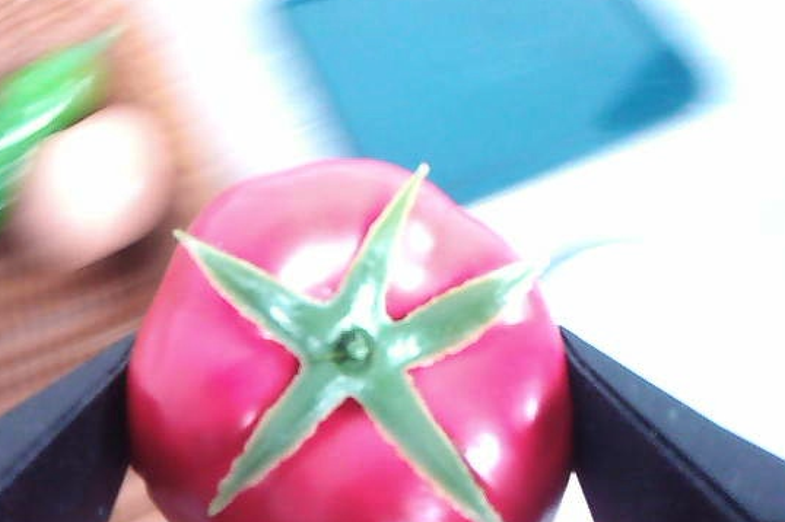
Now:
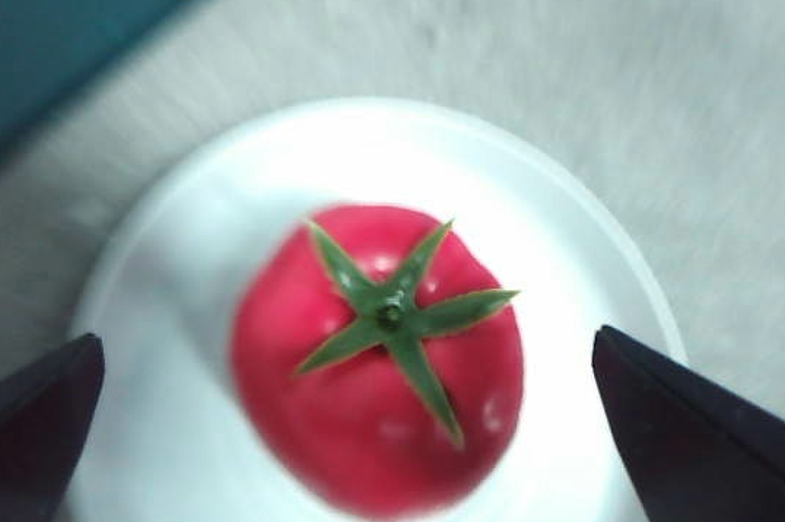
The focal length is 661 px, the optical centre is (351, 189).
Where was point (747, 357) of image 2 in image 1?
out of view
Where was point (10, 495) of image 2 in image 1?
on the gripper
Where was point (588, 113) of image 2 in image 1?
out of view
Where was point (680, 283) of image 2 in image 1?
out of view
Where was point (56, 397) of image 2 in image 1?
on the gripper
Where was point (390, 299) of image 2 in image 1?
moved
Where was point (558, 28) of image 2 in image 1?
out of view
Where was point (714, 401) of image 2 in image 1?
on the gripper
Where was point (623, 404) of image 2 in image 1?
on the gripper
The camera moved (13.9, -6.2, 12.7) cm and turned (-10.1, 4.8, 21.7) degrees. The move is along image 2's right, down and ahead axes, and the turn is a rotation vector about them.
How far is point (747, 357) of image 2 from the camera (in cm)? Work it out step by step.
In image 1: out of view, so can't triangulate
Estimated depth ≈ 23.7 cm
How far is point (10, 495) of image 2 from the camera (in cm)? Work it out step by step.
In image 1: it moves with the camera, so can't triangulate
Estimated depth ≈ 9.5 cm
